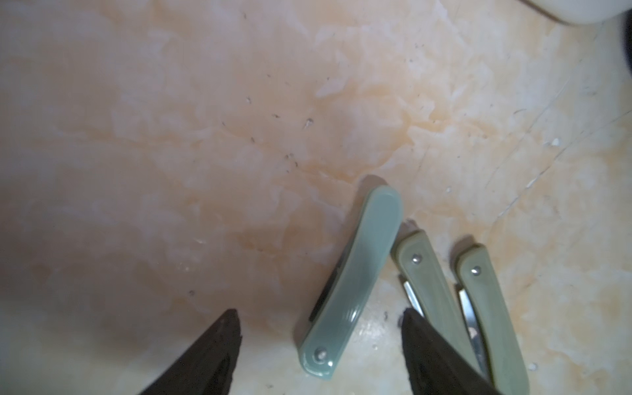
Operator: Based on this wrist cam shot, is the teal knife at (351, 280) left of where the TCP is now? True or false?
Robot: false
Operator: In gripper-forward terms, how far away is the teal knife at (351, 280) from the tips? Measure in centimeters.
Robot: 2.1
